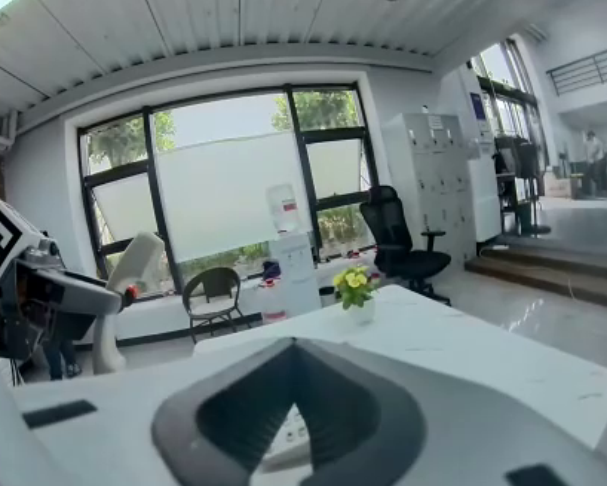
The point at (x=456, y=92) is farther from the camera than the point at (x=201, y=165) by 1.4 feet.
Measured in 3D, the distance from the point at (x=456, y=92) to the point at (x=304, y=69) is 8.2 feet.
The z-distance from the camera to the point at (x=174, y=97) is 6.6 feet.
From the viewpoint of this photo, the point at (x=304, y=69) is 7.0 feet away.
